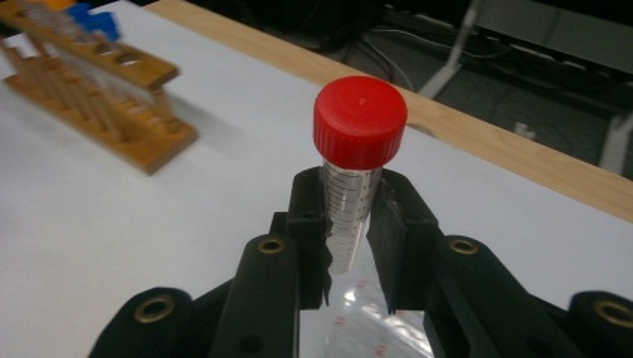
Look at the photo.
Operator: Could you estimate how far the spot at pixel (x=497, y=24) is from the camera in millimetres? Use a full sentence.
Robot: The range from the camera to the spot at pixel (x=497, y=24) is 1419 millimetres.
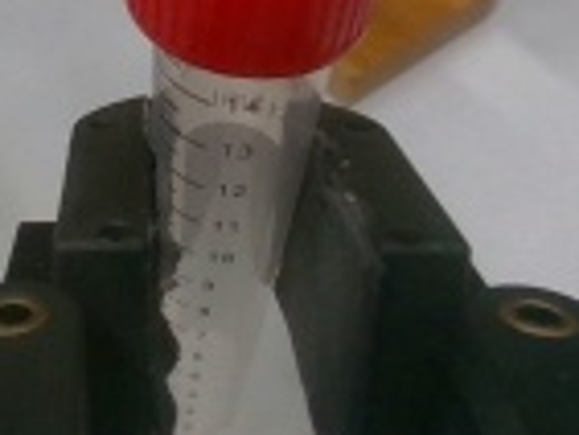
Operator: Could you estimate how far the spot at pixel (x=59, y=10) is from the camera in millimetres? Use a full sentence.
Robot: The range from the camera to the spot at pixel (x=59, y=10) is 279 millimetres.
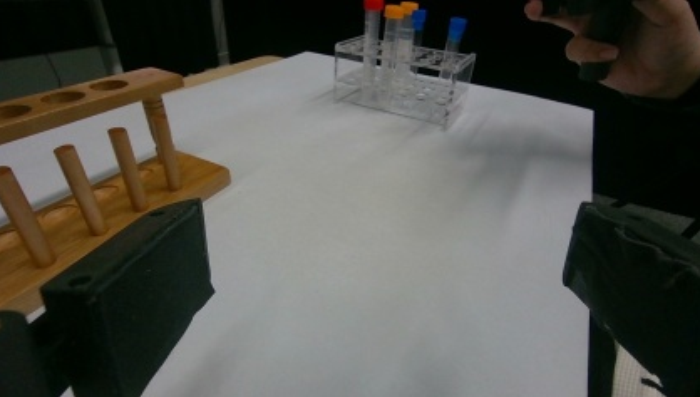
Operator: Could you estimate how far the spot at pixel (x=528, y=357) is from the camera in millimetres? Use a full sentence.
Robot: The range from the camera to the spot at pixel (x=528, y=357) is 187 millimetres.
